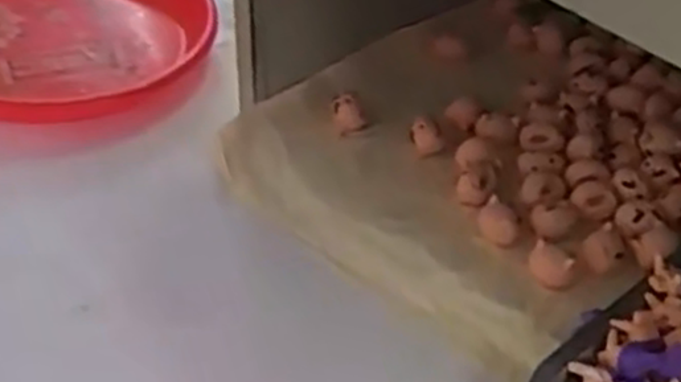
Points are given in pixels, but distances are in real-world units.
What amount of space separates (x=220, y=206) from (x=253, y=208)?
0.021 m

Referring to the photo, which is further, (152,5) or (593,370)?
(152,5)

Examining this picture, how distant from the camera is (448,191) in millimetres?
618

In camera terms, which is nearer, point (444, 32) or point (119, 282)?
point (119, 282)

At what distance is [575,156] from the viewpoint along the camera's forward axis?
0.625 metres

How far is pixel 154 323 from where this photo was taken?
0.557 meters

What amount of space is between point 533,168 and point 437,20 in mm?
183

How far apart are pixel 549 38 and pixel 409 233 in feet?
0.747

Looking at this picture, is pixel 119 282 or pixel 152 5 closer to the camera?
pixel 119 282

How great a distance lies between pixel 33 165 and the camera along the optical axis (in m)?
0.667

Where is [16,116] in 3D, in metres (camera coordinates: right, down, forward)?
(-0.221, -0.051, 0.679)

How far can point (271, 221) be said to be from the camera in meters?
0.616

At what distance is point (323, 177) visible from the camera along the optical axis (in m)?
0.642

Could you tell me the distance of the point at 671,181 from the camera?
60.5 centimetres

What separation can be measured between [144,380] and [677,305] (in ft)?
0.961

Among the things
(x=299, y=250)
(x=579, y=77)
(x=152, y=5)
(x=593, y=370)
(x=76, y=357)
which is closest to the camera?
(x=593, y=370)

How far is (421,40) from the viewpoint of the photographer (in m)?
0.729

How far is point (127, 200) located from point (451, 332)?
0.733 feet

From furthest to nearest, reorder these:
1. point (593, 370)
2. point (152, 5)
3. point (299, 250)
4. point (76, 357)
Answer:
point (152, 5) > point (299, 250) > point (76, 357) > point (593, 370)

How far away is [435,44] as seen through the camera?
2.387 ft

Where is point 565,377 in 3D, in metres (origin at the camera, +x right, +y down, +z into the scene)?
(0.116, 0.096, 0.491)

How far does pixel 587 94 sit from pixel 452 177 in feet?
0.418

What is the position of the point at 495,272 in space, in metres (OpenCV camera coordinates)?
(0.092, 0.049, 0.568)
